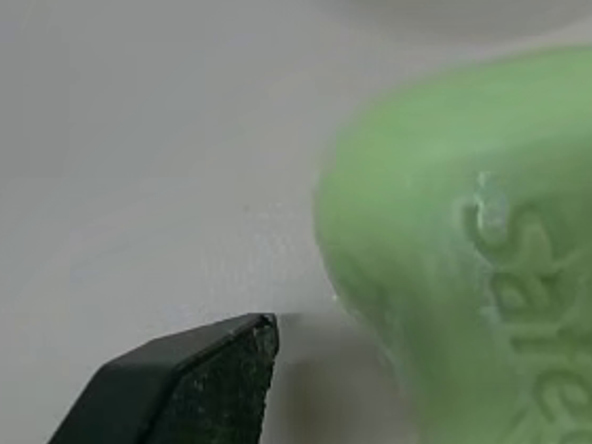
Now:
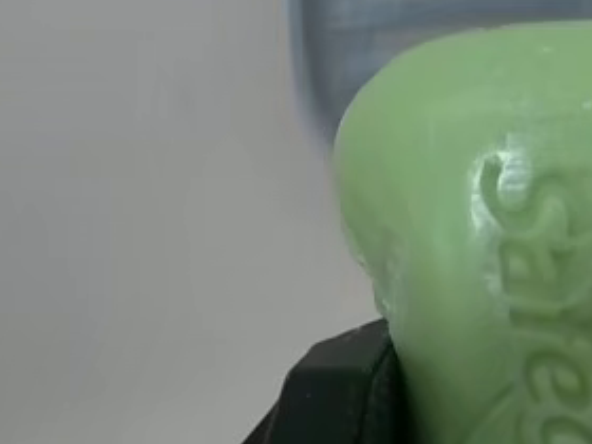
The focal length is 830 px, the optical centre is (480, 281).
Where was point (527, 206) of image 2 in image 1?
moved
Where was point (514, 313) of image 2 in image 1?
moved
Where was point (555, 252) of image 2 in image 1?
moved
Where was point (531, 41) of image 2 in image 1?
moved
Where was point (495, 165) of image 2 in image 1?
moved
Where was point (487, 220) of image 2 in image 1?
moved
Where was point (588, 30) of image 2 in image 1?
moved
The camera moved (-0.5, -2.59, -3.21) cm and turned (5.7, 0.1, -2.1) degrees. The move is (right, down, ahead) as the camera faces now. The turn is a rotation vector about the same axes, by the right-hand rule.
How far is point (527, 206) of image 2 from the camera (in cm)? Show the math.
In image 1: it moved, so can't triangulate
Depth: about 7.6 cm
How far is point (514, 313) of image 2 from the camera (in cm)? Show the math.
In image 1: it moved, so can't triangulate
Depth: about 7.7 cm
